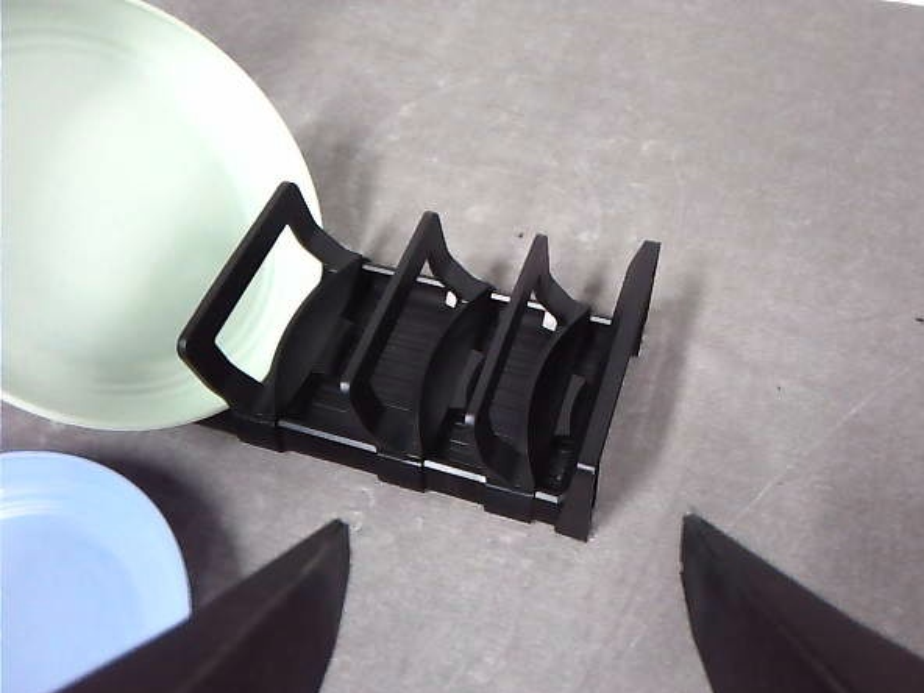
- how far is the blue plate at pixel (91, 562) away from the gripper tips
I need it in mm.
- It's 291mm.
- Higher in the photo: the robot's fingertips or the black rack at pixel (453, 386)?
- In the photo, the black rack at pixel (453, 386) appears higher than the robot's fingertips.
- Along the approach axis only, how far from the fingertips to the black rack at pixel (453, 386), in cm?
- Still 22.8cm.
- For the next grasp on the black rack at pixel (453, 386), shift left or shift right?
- The black rack at pixel (453, 386)? left.
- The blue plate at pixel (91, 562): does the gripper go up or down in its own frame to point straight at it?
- Move down.
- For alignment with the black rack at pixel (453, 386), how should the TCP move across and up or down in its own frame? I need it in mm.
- You'd move 30mm to the left and 64mm down.
